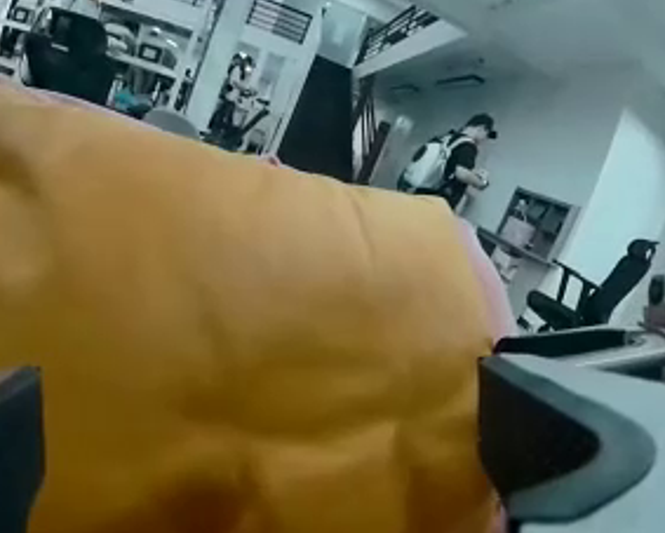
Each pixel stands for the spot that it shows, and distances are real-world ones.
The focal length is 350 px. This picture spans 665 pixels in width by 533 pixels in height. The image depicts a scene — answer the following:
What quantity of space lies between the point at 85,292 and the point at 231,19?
353.6 centimetres

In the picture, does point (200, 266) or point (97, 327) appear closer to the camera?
point (97, 327)

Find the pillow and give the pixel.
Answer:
(226, 405)

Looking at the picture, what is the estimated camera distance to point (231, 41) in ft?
9.114

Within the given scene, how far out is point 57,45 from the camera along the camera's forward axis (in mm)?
1041

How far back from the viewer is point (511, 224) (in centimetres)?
399.6

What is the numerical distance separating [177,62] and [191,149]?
3.149 meters

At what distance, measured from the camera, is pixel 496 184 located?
4426 mm

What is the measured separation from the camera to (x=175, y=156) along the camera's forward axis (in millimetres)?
169

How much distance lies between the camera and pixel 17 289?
10.8 centimetres

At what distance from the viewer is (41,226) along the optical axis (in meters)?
0.119

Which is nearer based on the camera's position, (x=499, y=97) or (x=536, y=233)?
(x=536, y=233)

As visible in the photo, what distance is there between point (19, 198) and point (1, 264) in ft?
0.106

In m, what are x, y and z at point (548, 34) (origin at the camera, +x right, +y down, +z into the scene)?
(2.333, -2.261, 2.965)

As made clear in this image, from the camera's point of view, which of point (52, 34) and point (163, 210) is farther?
point (52, 34)

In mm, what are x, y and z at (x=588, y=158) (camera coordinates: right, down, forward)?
(2670, -995, 3231)

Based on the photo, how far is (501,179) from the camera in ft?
14.272

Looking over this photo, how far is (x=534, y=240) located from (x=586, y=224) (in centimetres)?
57.5
